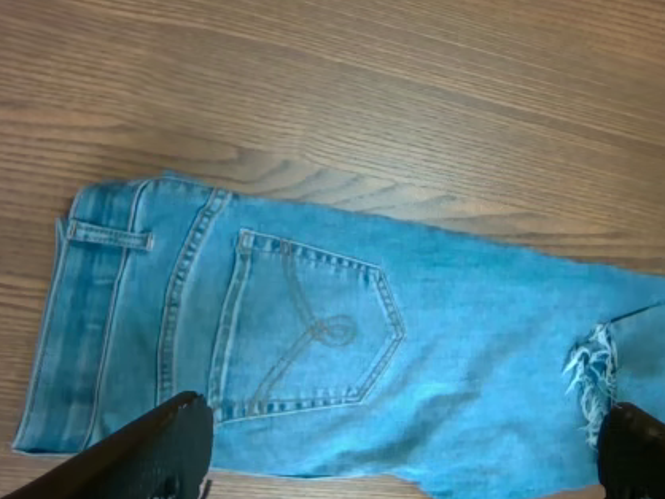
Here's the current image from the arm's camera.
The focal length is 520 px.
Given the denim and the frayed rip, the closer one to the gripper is the denim.
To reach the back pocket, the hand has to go left.
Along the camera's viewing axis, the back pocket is 42.1 cm out.
